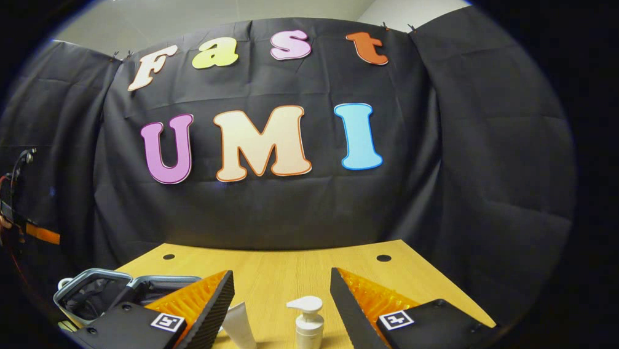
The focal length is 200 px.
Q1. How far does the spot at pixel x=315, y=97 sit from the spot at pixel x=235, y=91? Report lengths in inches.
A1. It's about 13.6 in.

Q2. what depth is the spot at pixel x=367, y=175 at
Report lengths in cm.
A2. Roughly 78.9 cm from the viewpoint.

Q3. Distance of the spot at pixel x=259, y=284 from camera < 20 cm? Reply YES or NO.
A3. NO

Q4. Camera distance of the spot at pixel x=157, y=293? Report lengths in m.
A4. Around 0.338 m.

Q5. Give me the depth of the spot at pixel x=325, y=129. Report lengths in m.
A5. About 0.779 m.

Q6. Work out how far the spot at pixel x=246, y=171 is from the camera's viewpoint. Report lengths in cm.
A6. 73.0 cm.

